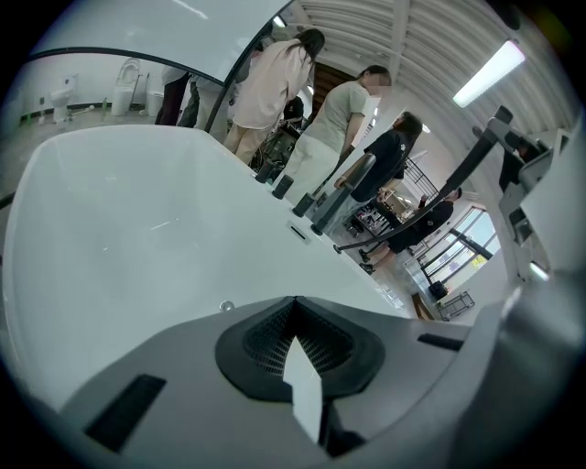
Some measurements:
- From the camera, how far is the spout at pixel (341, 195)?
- 16.1 in.
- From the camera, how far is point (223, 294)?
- 21.6 in.
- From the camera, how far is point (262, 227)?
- 20.0 in.
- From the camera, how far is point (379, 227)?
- 112.6 in.
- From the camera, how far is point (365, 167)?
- 8.7 in.
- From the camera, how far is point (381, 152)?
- 30.2 in.
